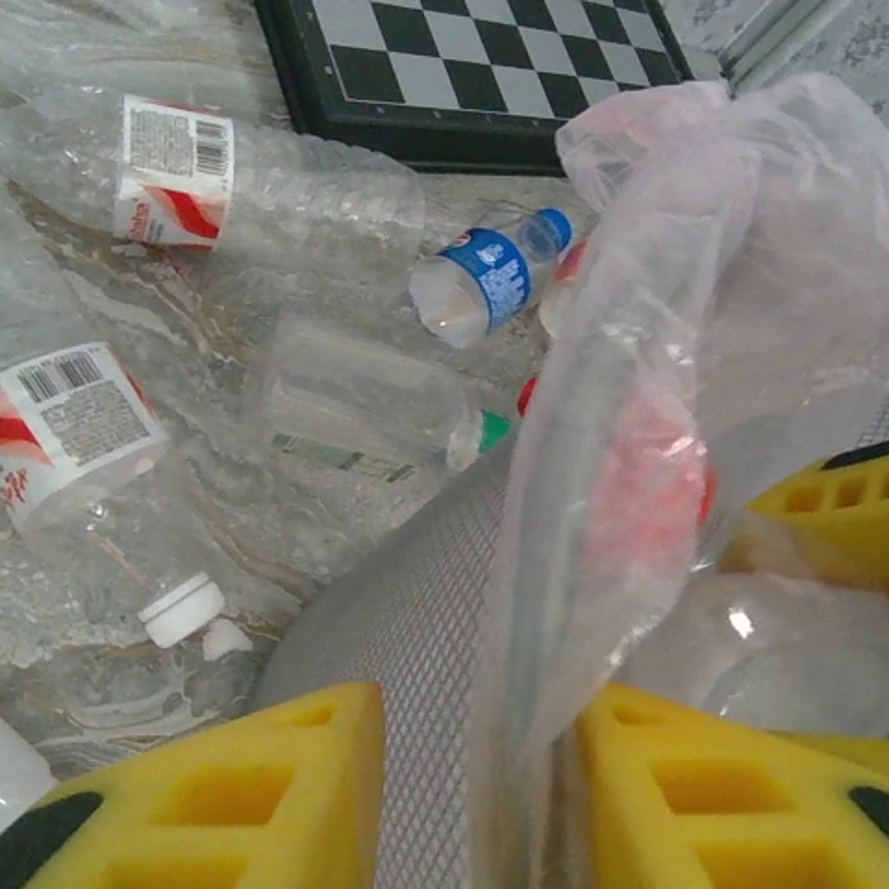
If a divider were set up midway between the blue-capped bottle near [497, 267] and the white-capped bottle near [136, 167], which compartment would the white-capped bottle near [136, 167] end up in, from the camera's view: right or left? left
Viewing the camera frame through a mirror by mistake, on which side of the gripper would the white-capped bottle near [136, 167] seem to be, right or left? right
